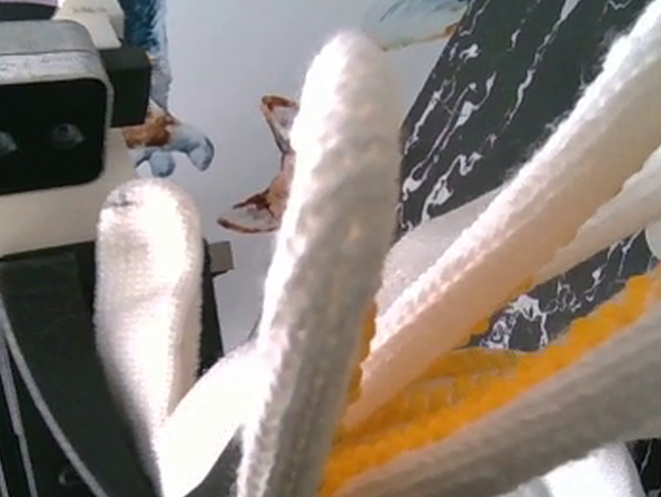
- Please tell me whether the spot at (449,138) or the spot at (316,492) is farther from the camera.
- The spot at (449,138)
